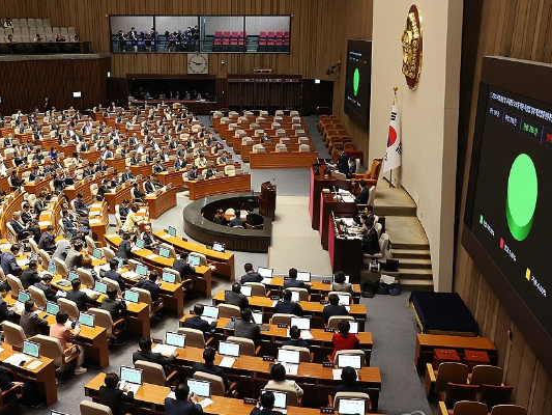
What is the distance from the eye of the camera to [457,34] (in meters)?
10.9

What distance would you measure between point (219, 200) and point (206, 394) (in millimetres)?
11391

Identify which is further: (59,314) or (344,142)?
(344,142)

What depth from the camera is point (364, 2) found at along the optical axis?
2455 cm

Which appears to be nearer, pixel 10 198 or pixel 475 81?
pixel 475 81

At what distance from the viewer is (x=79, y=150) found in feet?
74.9

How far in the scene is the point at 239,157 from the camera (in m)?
25.8

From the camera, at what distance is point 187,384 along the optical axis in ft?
24.3

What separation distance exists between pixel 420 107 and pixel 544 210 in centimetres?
725

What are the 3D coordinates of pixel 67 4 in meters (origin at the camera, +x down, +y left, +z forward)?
(-11.66, 11.99, 34.54)

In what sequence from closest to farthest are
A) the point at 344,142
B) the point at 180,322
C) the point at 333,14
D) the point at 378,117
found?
the point at 180,322
the point at 378,117
the point at 344,142
the point at 333,14

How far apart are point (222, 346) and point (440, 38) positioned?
24.0 feet

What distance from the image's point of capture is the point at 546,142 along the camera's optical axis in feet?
22.3

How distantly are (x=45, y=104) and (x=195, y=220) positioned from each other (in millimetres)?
19497

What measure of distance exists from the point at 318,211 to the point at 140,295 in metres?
6.78

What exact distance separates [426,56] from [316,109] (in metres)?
23.7

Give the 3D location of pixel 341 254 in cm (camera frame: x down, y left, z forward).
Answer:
(98, -136, 1258)

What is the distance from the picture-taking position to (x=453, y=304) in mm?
10408

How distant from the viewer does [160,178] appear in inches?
792

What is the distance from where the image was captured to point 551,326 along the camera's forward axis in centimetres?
648

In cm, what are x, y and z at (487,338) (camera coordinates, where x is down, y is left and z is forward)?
(201, -323, 930)

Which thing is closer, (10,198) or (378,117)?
(10,198)

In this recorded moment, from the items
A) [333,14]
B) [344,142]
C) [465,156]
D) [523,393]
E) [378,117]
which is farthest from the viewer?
[333,14]
